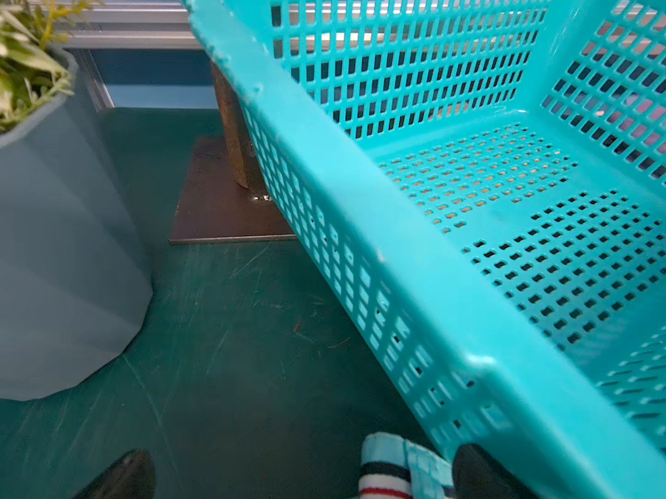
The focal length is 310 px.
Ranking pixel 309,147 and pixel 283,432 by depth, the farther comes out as pixel 283,432.
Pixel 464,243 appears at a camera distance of 233 mm.
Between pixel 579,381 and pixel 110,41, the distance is 431 mm.
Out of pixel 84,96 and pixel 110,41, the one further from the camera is pixel 110,41.
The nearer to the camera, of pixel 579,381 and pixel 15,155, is pixel 579,381.
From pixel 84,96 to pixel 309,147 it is 114 mm.
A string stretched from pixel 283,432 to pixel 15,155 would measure 152 mm.
